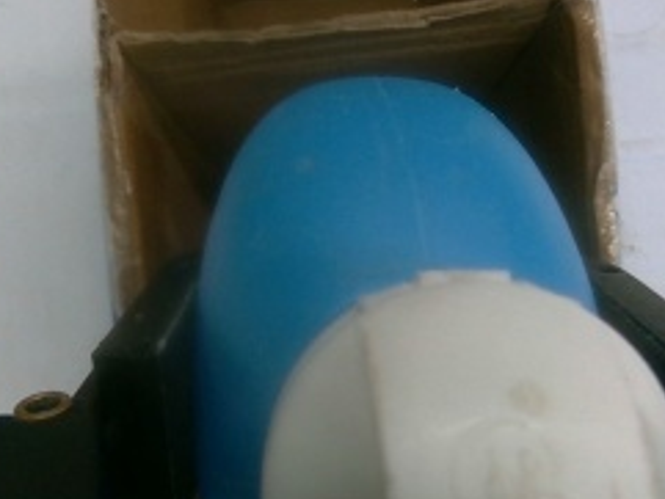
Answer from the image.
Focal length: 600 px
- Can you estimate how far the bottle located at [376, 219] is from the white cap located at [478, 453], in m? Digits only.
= 0.035
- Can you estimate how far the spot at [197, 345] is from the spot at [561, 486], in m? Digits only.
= 0.052
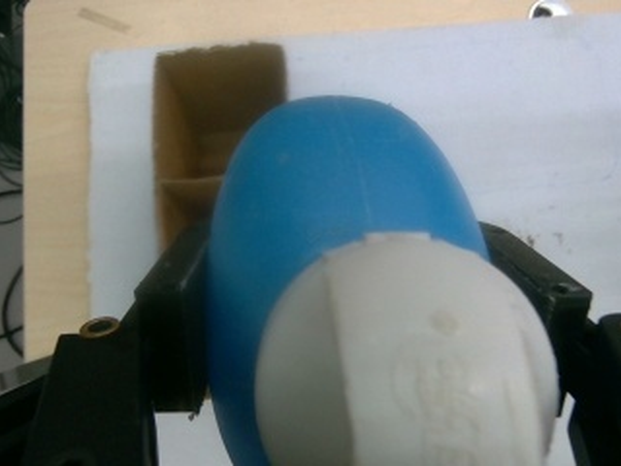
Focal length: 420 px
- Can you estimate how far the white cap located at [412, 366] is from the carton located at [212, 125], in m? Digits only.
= 0.428
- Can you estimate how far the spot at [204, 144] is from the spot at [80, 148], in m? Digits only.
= 0.155
